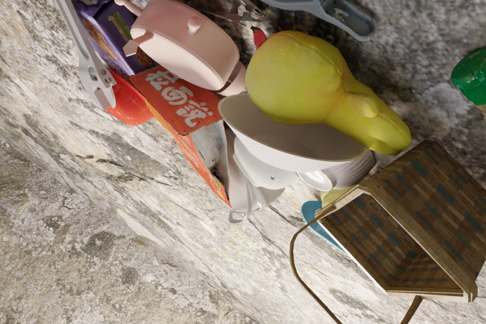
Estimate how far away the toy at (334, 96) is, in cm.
51.6
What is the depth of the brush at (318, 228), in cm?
81.0
